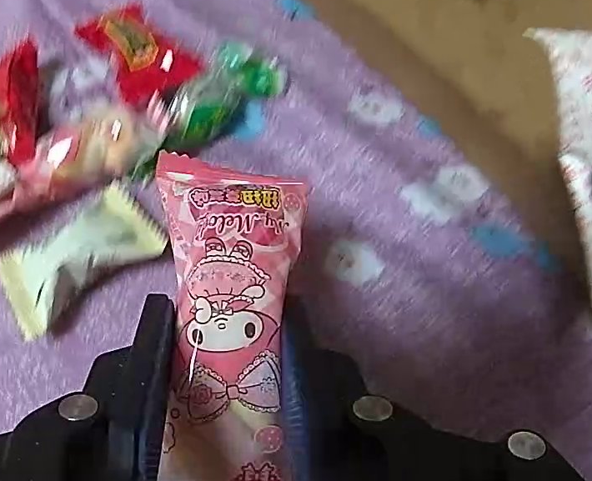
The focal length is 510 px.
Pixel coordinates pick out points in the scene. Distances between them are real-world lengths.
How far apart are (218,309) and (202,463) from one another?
3.4 cm

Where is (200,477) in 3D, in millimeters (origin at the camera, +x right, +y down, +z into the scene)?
(-19, 51, 100)

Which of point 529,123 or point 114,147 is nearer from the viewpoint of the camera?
point 114,147

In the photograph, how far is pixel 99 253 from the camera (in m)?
0.156

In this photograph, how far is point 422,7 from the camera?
9.18 inches

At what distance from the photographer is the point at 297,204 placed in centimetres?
12.7

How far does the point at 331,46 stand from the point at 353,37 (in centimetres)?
1.4

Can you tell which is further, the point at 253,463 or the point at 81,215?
the point at 81,215

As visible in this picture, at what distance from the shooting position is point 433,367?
0.528 feet

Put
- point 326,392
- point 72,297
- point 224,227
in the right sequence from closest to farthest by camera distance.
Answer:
point 326,392
point 224,227
point 72,297

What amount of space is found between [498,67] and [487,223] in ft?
0.275

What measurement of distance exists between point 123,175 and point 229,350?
100 mm

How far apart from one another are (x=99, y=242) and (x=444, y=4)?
0.660 ft

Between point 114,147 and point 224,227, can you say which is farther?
point 114,147

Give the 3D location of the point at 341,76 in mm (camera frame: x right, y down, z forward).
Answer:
(21, -70, 213)

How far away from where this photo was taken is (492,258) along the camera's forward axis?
17.8 centimetres

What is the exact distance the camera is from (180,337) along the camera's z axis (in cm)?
10.8

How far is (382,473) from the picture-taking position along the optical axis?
7.3 centimetres

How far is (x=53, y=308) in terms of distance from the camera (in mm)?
150

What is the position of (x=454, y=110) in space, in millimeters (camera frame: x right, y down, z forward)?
(61, -47, 183)

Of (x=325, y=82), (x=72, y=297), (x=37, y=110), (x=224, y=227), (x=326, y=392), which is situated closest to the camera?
(x=326, y=392)

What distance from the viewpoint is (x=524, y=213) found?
18.2 cm

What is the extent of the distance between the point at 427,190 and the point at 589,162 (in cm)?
7.8
